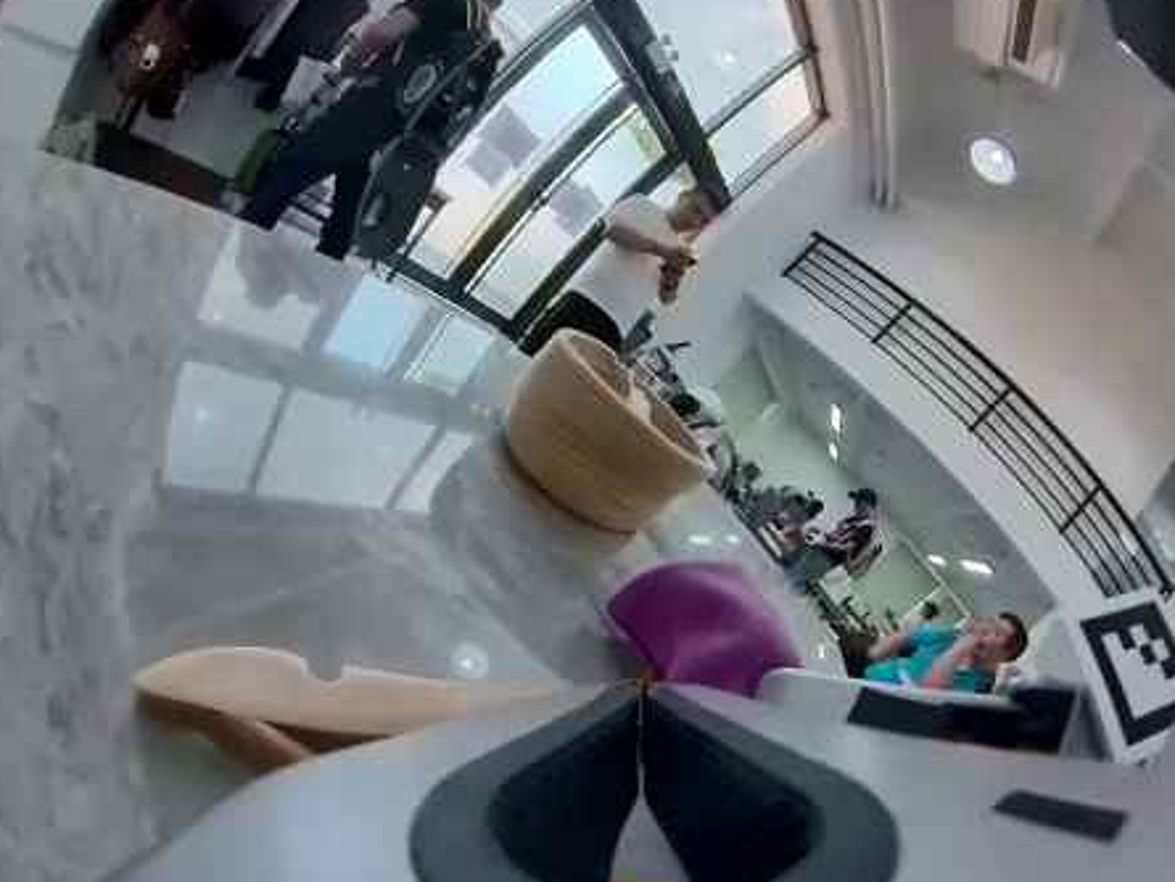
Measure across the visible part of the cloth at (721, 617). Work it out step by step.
True size ≈ 6.5 cm
Endpoints: (656, 670), (757, 589)
Size in the image = √((757 - 656)² + (670 - 589)²) = 129 px
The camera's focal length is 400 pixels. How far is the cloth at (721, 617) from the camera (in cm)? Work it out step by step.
Distance = focal length · true size / size in the image = 400 · 6.5 / 129 = 20.2 cm
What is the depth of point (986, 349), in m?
3.57
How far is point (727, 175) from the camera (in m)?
3.68
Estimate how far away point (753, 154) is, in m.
3.60
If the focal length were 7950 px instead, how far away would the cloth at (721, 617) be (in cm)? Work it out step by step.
Distance = focal length · true size / size in the image = 7950 · 6.5 / 129 = 400.6 cm
